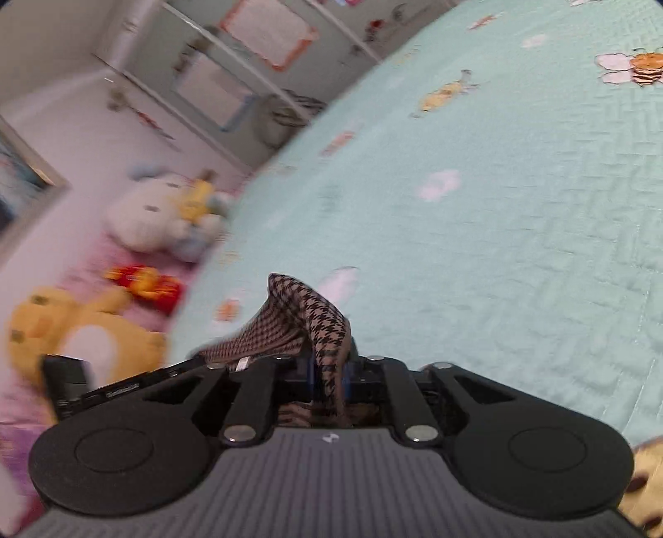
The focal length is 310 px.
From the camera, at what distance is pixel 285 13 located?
156.1cm

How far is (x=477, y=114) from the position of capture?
35.4cm

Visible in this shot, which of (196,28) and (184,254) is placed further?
(196,28)

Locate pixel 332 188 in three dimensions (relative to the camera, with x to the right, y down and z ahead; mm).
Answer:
(-3, -144, 516)

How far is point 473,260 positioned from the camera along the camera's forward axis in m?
0.216

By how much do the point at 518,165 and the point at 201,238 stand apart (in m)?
1.216

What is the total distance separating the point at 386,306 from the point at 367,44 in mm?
2140

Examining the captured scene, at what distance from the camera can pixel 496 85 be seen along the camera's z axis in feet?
1.226

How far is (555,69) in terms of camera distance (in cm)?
28.8

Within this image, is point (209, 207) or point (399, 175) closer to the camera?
point (399, 175)

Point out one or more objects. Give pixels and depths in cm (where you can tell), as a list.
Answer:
- yellow plush bear [74, 331]: 65.8 cm
- white plush toy [153, 219]: 115.1 cm
- small white label [241, 363]
- houndstooth garment [306, 318]

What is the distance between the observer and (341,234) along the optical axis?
38.3 centimetres

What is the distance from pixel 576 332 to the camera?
0.423 feet

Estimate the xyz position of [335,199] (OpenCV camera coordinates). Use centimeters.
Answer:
(0.1, -11.4, 47.4)

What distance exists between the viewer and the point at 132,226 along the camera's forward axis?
1.107 m

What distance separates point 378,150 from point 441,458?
0.514m

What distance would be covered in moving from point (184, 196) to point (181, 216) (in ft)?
0.302
